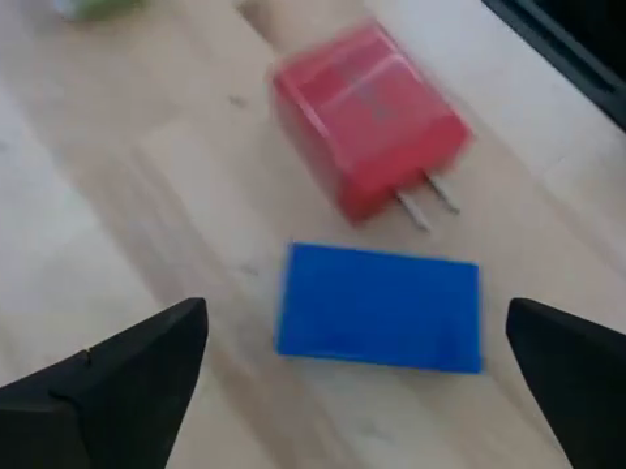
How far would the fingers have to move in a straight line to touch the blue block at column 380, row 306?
0.5 in
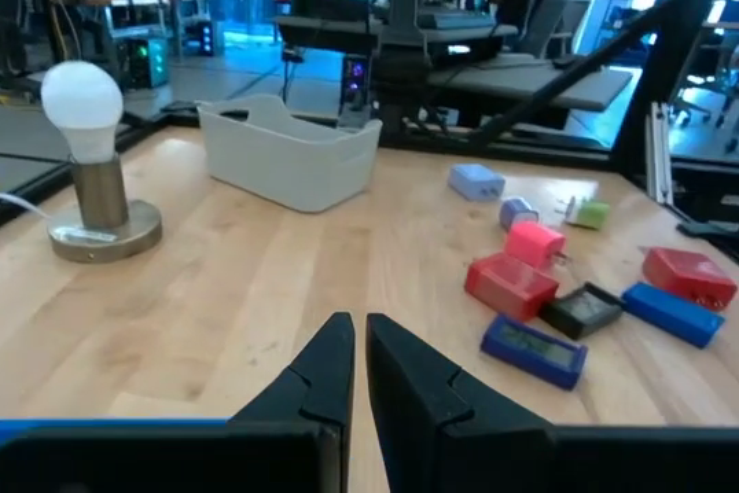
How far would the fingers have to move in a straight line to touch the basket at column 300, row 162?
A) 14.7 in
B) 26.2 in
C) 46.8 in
A)
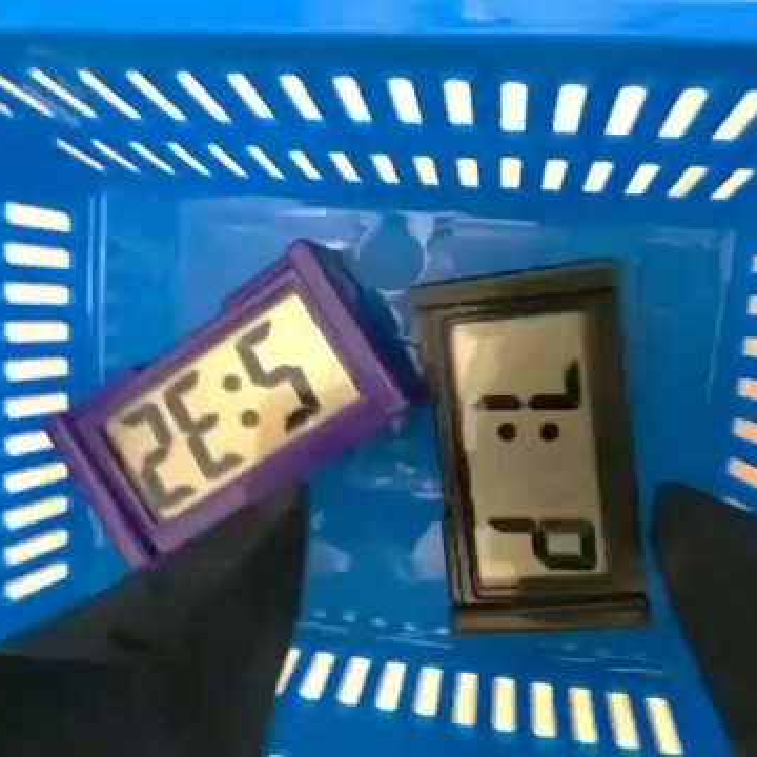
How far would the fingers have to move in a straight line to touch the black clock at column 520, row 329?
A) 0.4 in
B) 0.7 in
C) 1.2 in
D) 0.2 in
C)
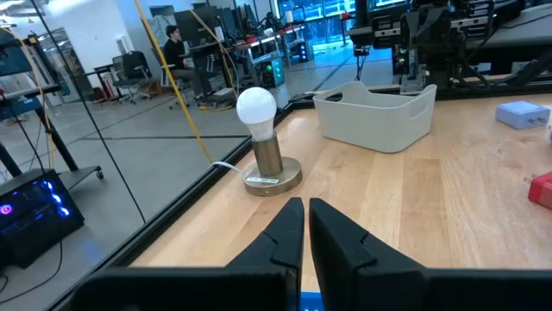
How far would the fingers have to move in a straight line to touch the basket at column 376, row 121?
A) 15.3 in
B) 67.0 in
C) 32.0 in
A)
